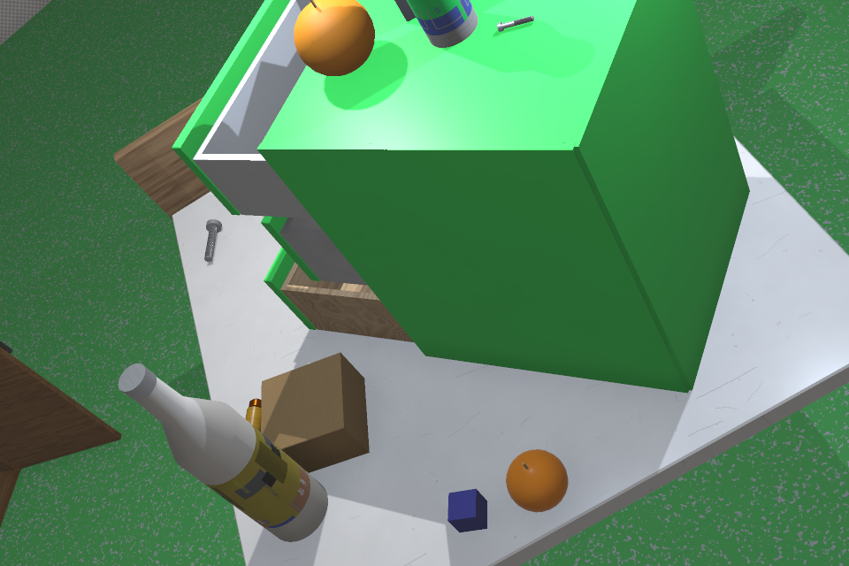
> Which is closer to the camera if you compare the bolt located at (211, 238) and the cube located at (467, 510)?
cube
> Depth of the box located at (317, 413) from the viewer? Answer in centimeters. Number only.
111.2
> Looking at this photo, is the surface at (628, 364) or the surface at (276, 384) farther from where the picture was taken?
surface at (276, 384)
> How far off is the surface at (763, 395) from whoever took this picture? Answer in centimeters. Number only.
96.2
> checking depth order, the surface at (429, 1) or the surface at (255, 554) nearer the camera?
surface at (429, 1)
